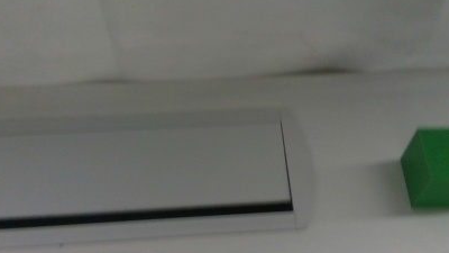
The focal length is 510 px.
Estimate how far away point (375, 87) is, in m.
0.500
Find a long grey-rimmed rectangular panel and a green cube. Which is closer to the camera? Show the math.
Long grey-rimmed rectangular panel: pixel (104, 179), depth ≈ 44.5 cm
Green cube: pixel (448, 168), depth ≈ 39.6 cm
Depths: 39.6 < 44.5
Answer: green cube
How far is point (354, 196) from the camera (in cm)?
44.0
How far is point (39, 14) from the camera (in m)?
0.405
